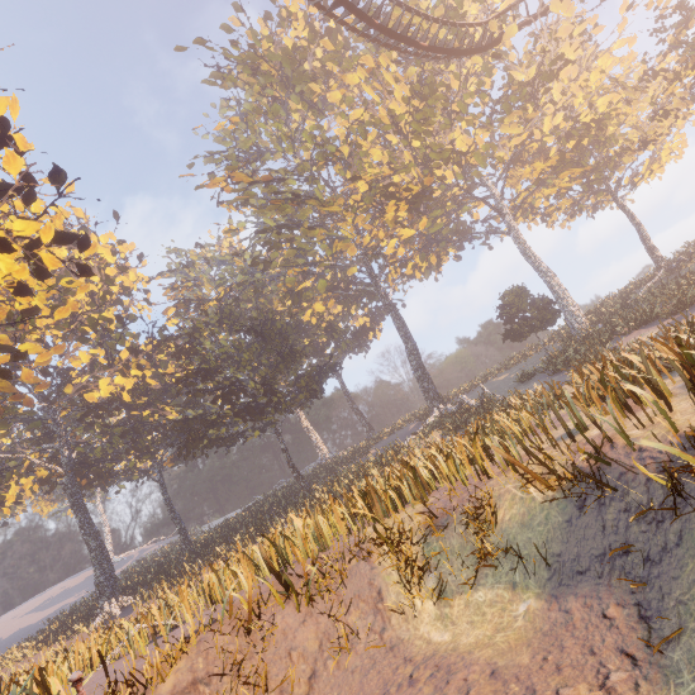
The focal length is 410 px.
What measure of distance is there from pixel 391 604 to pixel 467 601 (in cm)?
147

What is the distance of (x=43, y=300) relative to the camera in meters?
21.9

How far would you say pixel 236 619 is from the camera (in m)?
7.65

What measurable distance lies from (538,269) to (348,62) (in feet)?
74.7

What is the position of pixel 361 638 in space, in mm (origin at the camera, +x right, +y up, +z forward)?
(249, -4964, 6863)

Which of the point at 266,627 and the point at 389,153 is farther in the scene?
the point at 389,153

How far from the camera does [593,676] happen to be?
4.08m

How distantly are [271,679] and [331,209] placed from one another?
2865 cm

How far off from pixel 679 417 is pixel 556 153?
121 feet

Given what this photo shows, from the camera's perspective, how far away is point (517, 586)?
19.7 feet

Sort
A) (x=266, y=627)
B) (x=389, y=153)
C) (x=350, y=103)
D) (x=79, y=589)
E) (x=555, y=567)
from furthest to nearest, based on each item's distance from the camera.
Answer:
(x=79, y=589)
(x=350, y=103)
(x=389, y=153)
(x=266, y=627)
(x=555, y=567)

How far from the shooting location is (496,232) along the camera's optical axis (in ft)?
113

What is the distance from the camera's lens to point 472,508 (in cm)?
765

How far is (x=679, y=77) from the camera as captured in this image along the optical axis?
90.4 ft

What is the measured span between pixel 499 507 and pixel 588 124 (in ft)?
114

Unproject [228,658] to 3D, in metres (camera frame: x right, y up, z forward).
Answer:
(-2.01, -5.28, 6.89)

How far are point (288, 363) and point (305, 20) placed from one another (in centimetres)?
3269

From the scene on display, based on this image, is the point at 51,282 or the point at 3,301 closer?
the point at 3,301

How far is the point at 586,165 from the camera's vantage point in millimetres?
30897

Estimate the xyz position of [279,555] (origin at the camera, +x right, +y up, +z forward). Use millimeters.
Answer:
(-1690, -5186, 10128)

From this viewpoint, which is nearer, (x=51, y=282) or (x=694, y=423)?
(x=694, y=423)

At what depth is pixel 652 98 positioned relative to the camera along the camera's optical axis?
28995 millimetres

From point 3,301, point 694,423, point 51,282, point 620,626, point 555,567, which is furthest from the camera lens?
point 51,282
